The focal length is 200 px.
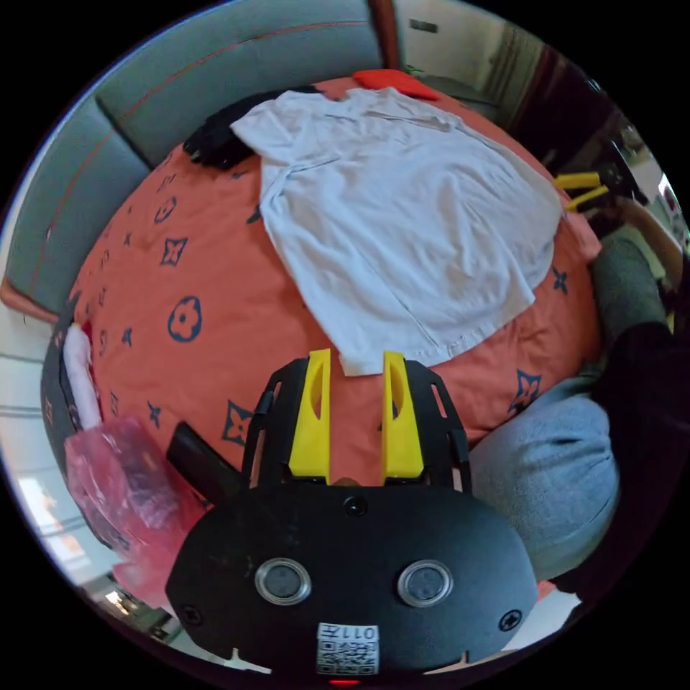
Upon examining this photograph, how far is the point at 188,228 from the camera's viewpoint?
272mm

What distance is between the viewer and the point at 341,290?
0.228 metres

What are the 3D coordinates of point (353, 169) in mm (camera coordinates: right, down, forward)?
(8, -292, 249)

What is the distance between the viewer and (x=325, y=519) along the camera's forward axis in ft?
0.142

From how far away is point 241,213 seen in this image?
260mm

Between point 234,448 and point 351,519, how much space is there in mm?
265

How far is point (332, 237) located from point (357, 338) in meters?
0.132

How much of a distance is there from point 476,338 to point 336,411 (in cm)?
19.4

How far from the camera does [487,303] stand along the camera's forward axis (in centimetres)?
22.2

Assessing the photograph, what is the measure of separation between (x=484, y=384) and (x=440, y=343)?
0.084 metres

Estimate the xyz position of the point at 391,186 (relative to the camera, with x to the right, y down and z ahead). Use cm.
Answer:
(6.6, -25.0, 24.4)

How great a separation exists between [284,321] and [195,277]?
18.3 cm

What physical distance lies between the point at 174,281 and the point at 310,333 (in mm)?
277

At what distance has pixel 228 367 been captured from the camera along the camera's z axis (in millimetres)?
242

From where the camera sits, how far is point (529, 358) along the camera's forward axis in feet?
0.731

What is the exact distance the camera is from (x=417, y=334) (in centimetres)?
22.5

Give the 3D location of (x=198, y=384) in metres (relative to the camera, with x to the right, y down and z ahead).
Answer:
(-0.216, 0.048, 0.244)

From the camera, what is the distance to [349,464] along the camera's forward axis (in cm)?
22.1
